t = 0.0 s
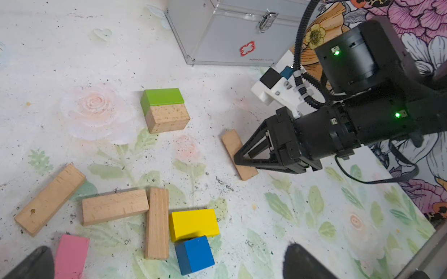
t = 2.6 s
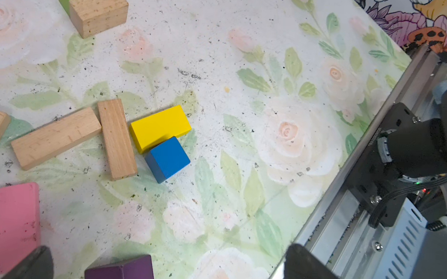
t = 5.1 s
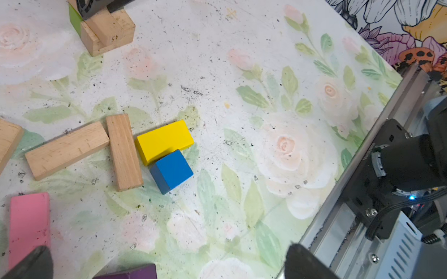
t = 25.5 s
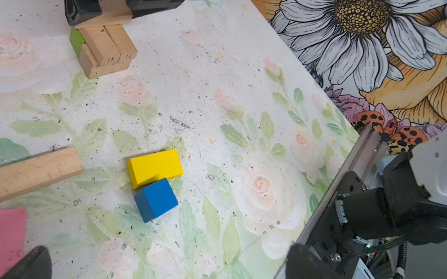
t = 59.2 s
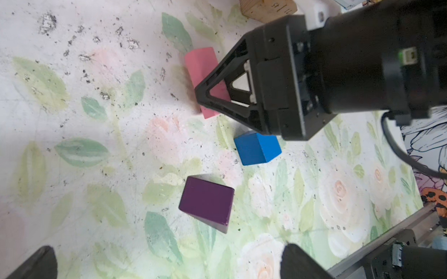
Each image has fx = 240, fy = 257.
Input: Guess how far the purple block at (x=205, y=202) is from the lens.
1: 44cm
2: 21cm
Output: 2
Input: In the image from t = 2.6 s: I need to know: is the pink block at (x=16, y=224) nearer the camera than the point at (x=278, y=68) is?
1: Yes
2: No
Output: 1
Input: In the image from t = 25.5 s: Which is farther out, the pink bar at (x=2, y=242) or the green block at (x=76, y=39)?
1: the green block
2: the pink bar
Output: 1
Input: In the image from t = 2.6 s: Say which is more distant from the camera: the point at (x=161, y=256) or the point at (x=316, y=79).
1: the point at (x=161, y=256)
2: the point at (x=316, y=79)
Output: 2
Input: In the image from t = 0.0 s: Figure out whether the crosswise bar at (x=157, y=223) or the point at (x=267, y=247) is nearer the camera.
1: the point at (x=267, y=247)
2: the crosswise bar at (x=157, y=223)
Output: 2
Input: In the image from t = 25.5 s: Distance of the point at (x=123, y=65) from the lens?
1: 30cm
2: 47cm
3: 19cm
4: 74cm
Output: 1
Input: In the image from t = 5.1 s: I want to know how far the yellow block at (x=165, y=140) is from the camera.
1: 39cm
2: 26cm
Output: 2
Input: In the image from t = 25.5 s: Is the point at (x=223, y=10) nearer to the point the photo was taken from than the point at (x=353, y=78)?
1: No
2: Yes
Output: 2
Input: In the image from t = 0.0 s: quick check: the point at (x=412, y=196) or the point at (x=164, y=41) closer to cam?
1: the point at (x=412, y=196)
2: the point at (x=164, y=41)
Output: 2
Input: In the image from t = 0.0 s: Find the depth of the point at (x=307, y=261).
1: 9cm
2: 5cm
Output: 1
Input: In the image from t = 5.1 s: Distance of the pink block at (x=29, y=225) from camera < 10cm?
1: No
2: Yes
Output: 1
